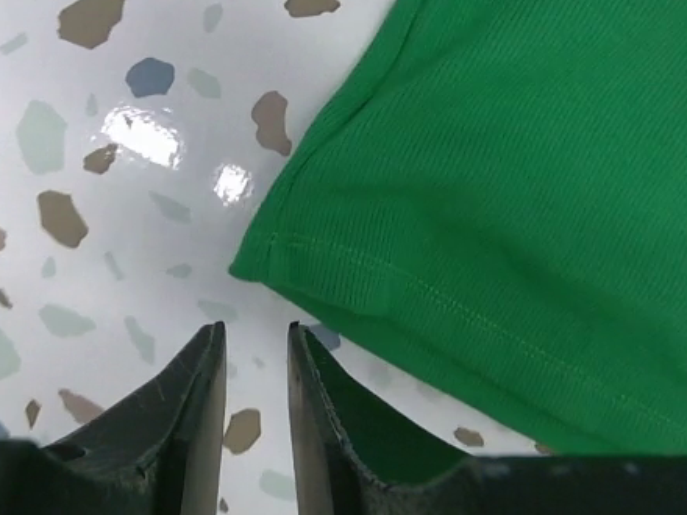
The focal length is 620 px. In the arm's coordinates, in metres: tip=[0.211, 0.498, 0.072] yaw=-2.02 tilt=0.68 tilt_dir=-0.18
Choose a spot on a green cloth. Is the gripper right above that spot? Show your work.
Green cloth: at (509, 209)
Spot straight below the gripper: (285, 294)
Gap right in the picture ≈ 0.064 m
Gap up in the picture ≈ 0.028 m
Picture right, in the arm's axes = (cos(yaw), sin(yaw)) = (cos(-2.02), sin(-2.02)) = (-0.434, -0.901)
Picture up, in the arm's axes = (-sin(yaw), cos(yaw)) = (0.901, -0.434)
Move = gap right × picture right + gap up × picture up = 0.064 × (-0.434, -0.901) + 0.028 × (0.901, -0.434) = (-0.003, -0.070) m
Goal = tip + move = (0.211, 0.498) + (-0.003, -0.070) = (0.208, 0.428) m
Distance to move = √((-0.003)² + (-0.070)²) = 0.070 m
Lined up (within 0.02 m)? 0.070 ≥ 0.02, so no
